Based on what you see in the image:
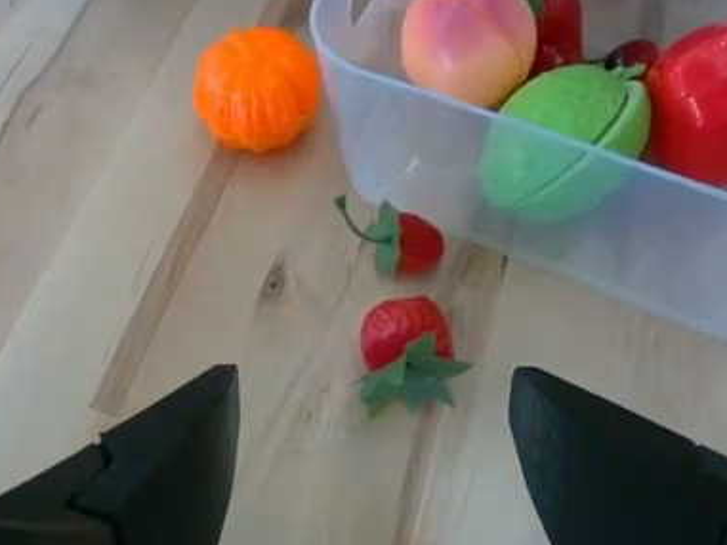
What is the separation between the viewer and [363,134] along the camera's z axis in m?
0.215

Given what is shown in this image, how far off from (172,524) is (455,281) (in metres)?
0.184

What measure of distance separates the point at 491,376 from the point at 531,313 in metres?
0.030

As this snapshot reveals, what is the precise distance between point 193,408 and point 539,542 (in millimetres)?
159

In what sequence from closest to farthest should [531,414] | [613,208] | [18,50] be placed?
[531,414] → [613,208] → [18,50]

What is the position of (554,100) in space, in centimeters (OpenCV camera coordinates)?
(6.8, -6.2, 22.7)

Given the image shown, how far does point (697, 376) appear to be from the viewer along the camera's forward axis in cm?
22.8

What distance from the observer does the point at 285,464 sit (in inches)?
8.34

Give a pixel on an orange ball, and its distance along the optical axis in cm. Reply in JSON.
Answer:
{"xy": [256, 90], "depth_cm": 24.1}

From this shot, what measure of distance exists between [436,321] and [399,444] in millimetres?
45

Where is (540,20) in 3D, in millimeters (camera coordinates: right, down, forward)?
(73, -105, 264)

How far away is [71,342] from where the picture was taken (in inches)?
9.03

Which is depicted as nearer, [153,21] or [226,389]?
[226,389]

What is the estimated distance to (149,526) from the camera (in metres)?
0.063

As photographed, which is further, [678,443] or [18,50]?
[18,50]

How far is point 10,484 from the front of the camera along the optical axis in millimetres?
207

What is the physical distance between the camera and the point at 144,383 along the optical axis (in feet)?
0.731

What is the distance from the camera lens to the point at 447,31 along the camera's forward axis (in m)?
0.240
